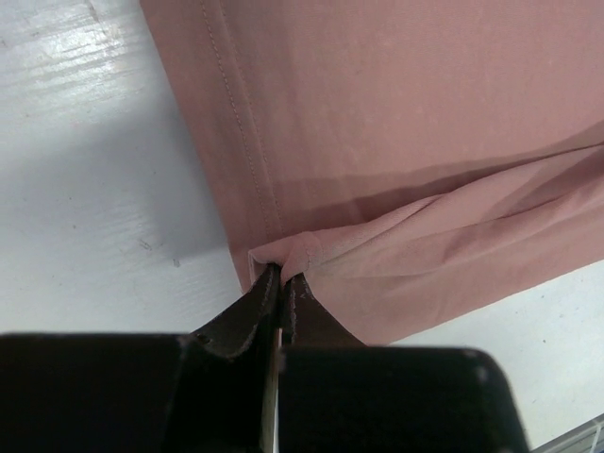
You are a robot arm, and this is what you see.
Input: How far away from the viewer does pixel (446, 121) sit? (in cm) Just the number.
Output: 17.1
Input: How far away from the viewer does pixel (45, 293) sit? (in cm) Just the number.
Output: 15.0
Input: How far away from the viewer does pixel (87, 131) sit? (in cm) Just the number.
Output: 12.9
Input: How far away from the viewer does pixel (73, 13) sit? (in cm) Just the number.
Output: 11.4
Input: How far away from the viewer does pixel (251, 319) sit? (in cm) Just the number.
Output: 8.9
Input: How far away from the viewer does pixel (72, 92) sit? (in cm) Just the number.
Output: 12.3
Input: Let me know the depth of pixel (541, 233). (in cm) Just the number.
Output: 21.5
